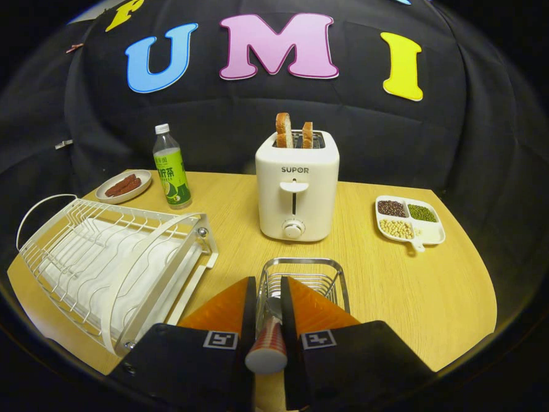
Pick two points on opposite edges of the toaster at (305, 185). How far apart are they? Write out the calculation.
Physical size: about 10.7 cm
Endpoints: (258, 185), (336, 185)
Apparent size = 336 - 258 = 78 px
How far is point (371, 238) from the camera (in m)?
0.318
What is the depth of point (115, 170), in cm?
71.4
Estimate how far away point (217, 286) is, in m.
0.244
